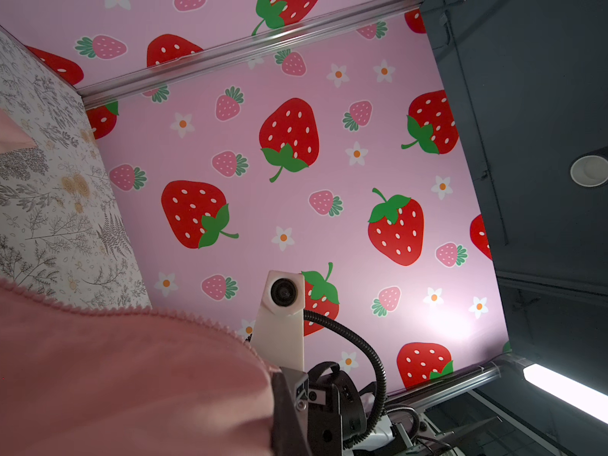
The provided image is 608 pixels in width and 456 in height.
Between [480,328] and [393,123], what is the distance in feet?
2.037

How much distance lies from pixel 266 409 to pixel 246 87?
0.753 meters

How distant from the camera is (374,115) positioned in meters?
0.766

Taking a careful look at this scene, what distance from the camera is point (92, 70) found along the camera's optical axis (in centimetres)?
54.5

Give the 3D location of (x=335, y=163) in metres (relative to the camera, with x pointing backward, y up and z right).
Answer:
(-0.739, 0.166, 0.082)

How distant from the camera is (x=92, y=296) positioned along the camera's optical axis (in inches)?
14.75

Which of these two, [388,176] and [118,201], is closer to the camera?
[118,201]

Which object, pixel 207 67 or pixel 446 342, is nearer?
pixel 207 67

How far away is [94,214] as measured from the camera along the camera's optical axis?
1.473 ft

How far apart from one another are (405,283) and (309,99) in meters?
0.560

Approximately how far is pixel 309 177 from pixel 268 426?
670 millimetres

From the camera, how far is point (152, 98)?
0.641 meters

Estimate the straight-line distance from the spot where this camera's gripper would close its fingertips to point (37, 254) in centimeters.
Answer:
39.9

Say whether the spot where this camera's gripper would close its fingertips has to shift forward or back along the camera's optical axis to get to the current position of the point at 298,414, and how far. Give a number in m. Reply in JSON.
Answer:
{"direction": "back", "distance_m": 0.019}

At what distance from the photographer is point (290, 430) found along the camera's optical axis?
0.215 feet

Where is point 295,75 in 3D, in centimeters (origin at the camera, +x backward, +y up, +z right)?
(-72.5, 39.3, -2.9)

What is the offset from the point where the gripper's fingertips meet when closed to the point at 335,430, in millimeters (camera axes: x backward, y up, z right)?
(-100, -88, 36)

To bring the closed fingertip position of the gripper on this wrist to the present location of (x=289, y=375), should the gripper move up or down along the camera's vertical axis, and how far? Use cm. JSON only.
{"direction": "down", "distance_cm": 3.5}

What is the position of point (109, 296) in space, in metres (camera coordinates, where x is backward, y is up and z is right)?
(-0.418, -0.117, -0.356)

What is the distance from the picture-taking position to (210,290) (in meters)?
0.659

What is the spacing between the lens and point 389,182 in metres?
0.768

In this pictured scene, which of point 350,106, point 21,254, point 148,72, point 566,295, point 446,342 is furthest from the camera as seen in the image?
point 566,295

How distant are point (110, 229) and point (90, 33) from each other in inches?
14.33

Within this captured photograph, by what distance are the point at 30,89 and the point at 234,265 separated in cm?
50.8

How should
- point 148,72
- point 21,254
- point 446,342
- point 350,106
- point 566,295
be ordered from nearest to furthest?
1. point 21,254
2. point 148,72
3. point 350,106
4. point 446,342
5. point 566,295

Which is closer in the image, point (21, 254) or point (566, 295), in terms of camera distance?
point (21, 254)

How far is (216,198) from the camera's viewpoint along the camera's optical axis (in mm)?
667
